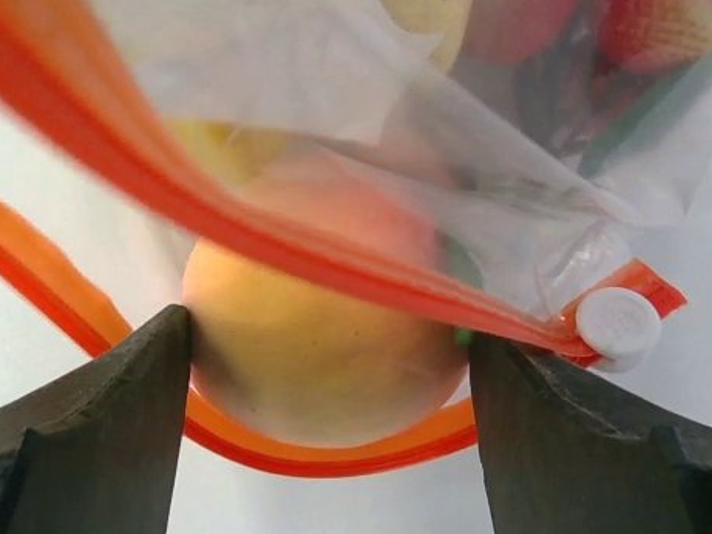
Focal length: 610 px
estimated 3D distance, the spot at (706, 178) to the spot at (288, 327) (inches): 8
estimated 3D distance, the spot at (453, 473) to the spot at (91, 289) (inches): 5
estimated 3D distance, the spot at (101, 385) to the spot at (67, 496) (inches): 1
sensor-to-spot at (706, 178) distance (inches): 9
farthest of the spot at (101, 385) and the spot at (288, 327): spot at (288, 327)
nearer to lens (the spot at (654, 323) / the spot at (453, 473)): spot at (654, 323)
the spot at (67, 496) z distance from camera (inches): 3
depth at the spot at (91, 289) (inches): 7
